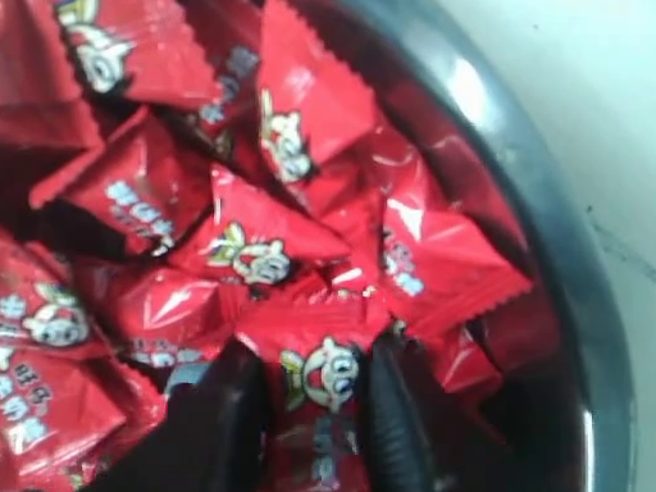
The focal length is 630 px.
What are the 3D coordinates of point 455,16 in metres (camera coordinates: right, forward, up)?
(0.023, 0.115, 0.042)

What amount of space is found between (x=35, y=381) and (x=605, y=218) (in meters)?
0.12

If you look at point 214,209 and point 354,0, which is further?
point 214,209

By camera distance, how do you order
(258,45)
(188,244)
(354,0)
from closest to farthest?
(354,0), (258,45), (188,244)

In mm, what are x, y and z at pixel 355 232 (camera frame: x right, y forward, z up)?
(5, 105, 2)

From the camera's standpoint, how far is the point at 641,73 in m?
0.12

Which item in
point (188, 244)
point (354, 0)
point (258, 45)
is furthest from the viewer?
point (188, 244)

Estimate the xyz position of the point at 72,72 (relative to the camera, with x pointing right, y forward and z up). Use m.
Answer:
(-0.038, 0.093, 0.026)

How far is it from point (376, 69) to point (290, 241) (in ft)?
0.12

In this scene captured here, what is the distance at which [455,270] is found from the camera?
0.10 metres

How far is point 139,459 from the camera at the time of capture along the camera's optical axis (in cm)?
7.7

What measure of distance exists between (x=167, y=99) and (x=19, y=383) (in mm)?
66

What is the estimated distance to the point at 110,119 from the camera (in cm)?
10.0

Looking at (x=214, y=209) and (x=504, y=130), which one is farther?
(x=214, y=209)

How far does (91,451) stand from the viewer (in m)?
0.13

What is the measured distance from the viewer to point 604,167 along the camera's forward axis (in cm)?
12.5

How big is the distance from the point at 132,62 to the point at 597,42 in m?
0.08

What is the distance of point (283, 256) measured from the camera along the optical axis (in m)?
0.11

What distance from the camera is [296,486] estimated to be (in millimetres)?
108

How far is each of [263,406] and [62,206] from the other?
5.0cm

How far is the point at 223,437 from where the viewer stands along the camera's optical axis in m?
0.08

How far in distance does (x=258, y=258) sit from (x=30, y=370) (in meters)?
0.05

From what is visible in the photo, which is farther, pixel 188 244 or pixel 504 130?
pixel 188 244
